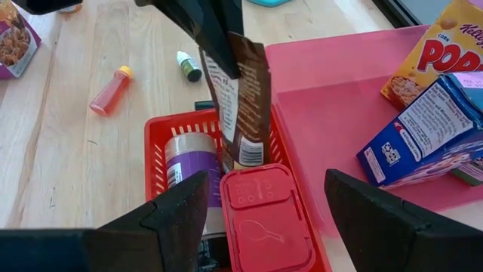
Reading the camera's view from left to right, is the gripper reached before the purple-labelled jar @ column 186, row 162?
no

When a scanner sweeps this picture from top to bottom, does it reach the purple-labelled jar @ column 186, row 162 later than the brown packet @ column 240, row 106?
yes

